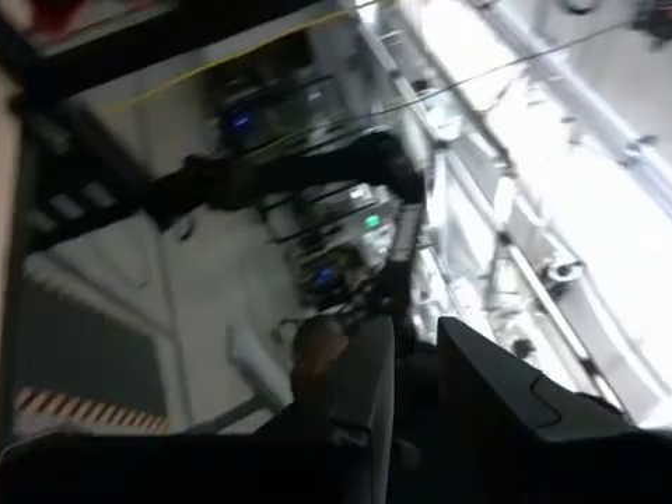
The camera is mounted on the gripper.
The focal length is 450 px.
So how far away from us is the point at column 464, row 116 in this picture?
a) 7.1 feet
b) 13.7 feet
b
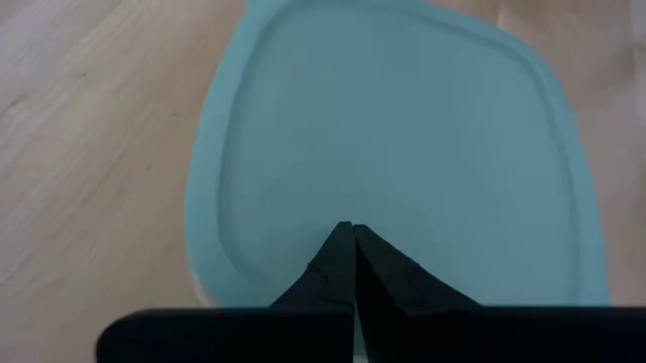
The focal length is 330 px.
So how far away from us is the point at column 501, row 265 in this picture?
a) 1.2 feet
b) 0.3 feet
c) 2.2 feet
d) 0.6 feet
d
